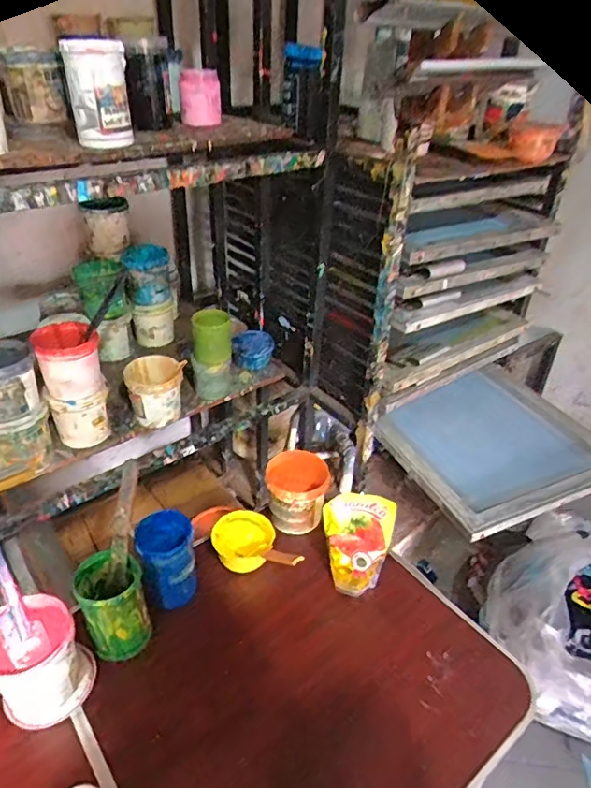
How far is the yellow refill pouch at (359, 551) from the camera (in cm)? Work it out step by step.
Endpoints: (356, 493), (356, 596)
Real size ≈ 18.3 cm
Apparent size = 596 - 493 = 103 px
Focal length ≈ 530 px
Distance = focal length × real size / apparent size = 530 × 18.3 / 103 = 94.2 cm
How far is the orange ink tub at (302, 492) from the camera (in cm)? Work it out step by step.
Endpoints: (297, 449), (297, 535)
Real size ≈ 17.7 cm
Apparent size = 535 - 449 = 86 px
Distance = focal length × real size / apparent size = 530 × 17.7 / 86 = 109.1 cm
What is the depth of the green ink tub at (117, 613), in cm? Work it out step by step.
Endpoints: (99, 551), (129, 660)
Real size ≈ 17.9 cm
Apparent size = √((129 - 99)² + (660 - 551)²) = 113 px
Distance = focal length × real size / apparent size = 530 × 17.9 / 113 = 84.0 cm
